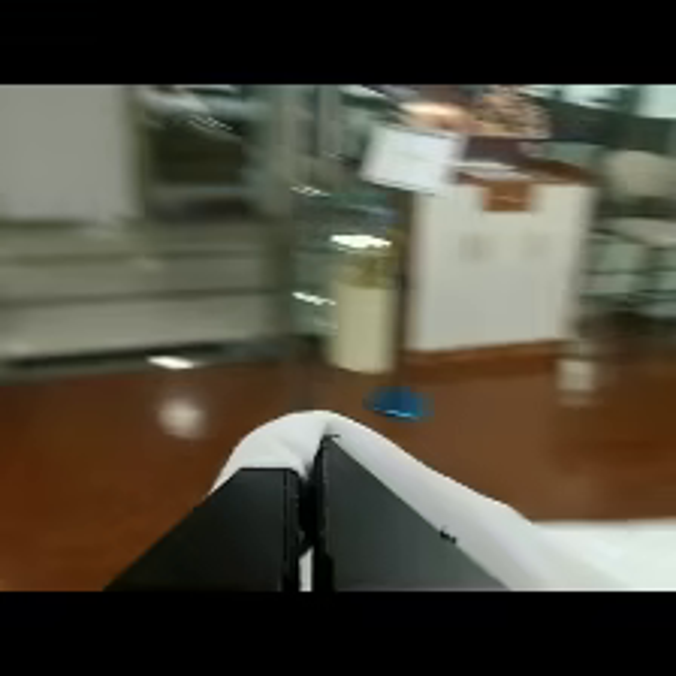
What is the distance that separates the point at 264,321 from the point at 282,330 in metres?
0.04

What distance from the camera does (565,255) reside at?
61.85 inches

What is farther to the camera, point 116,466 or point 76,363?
point 76,363

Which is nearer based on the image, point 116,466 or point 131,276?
point 116,466

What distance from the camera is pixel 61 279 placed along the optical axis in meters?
1.36

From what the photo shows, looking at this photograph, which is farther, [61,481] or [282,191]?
[282,191]

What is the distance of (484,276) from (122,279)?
2.417ft

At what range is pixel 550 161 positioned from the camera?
1527 millimetres

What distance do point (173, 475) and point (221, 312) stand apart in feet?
1.49

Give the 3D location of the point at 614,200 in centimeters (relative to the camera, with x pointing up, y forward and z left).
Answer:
(33.1, 160.7, -66.4)

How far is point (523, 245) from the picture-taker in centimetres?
152.2

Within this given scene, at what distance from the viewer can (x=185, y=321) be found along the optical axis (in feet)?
4.79

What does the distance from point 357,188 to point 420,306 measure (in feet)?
0.92

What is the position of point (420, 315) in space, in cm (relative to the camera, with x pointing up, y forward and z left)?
(7.1, 150.4, -22.0)

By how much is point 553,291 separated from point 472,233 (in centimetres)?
26.7

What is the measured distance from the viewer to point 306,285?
4.840 feet

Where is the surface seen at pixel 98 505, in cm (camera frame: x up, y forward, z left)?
(-22.4, 104.1, 31.1)

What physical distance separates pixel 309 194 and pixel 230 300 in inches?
10.54

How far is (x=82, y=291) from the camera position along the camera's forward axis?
1.38 meters

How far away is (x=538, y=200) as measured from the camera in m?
1.49

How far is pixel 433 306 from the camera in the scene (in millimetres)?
1505
